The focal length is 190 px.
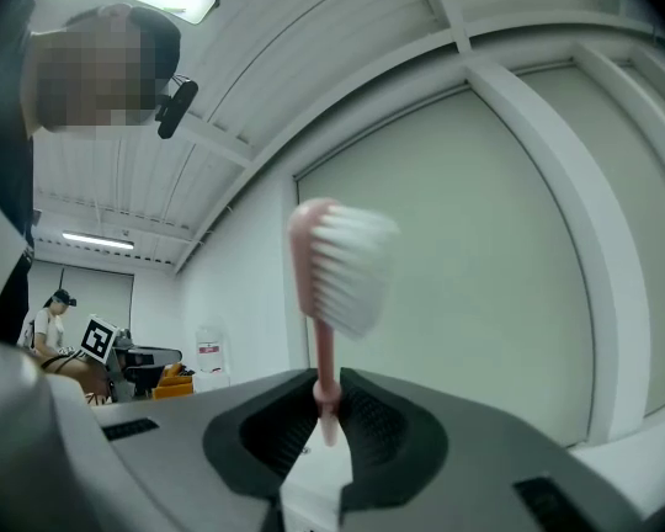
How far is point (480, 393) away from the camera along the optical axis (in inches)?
22.27

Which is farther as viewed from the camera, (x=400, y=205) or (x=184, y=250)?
(x=184, y=250)

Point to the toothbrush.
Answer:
(326, 278)

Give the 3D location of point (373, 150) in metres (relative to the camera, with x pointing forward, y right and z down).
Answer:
(1.162, 0.284, -0.790)

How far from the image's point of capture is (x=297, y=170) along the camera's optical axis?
1.544 metres

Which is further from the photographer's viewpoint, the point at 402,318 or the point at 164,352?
the point at 402,318

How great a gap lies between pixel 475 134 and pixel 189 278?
4.321 m

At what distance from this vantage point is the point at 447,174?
84.4 centimetres

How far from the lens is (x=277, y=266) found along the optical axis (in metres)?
1.273

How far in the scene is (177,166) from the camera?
58.75 inches

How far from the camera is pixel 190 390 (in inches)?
60.27

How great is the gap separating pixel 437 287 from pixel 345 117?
1266mm

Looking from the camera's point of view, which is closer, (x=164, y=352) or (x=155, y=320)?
(x=164, y=352)

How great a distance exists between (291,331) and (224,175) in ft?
5.930

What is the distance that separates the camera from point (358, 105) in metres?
1.083

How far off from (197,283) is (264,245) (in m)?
2.000

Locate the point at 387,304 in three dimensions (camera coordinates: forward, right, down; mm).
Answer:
(921, 282, 197)

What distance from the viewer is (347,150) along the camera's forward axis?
131.0cm
